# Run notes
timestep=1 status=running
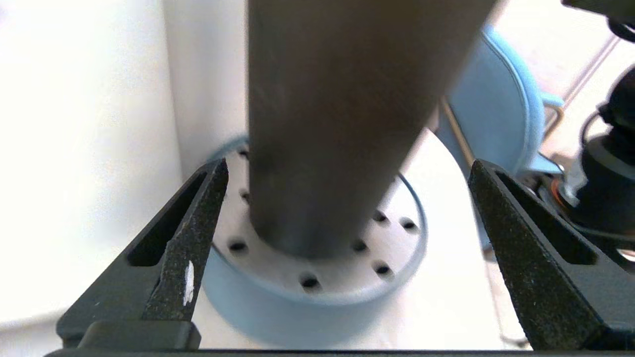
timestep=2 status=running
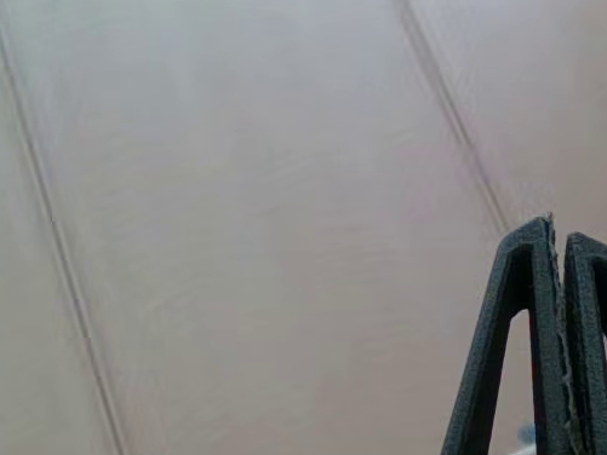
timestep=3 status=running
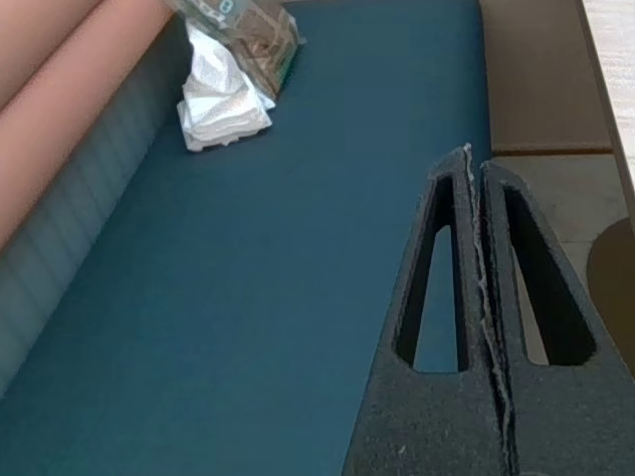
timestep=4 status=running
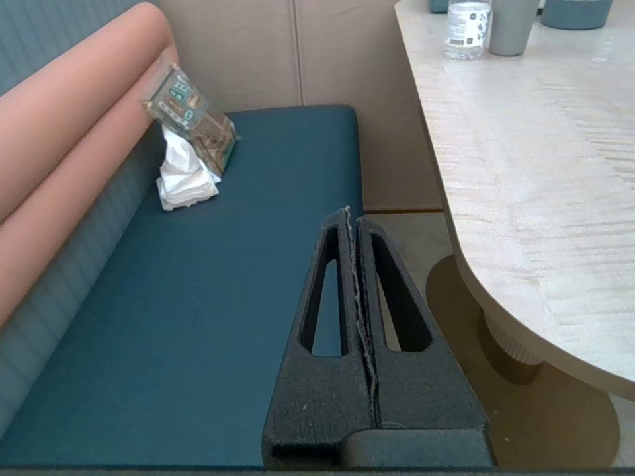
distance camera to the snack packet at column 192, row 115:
1094 mm
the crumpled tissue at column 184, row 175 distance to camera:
1047 mm
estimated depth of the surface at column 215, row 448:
580 mm
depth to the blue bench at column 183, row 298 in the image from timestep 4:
806 mm
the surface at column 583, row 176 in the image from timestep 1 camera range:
328 mm
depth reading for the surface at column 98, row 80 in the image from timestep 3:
879 mm
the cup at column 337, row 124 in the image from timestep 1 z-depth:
101 mm
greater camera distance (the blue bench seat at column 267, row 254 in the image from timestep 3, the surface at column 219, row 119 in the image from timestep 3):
The surface at column 219, row 119 in the image from timestep 3
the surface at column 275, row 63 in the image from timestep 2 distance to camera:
1213 mm
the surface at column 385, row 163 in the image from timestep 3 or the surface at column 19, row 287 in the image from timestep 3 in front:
The surface at column 19, row 287 in the image from timestep 3
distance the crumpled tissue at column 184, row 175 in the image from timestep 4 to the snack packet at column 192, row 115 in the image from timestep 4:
167 mm
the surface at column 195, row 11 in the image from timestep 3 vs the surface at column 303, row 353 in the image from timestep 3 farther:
The surface at column 195, row 11 in the image from timestep 3
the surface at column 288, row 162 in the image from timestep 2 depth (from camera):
1157 mm
